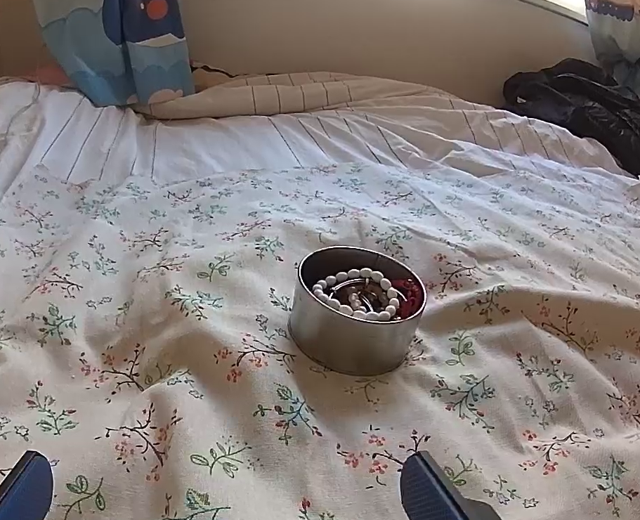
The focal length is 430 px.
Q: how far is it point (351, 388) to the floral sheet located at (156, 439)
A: Just about 13.0 cm.
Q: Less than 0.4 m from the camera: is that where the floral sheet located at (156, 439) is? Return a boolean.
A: true
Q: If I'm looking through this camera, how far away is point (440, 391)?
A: That's 28.6 cm.
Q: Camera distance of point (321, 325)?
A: That's 29.3 cm.
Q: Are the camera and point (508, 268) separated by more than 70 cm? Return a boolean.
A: false
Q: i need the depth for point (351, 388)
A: The depth is 27.8 cm.
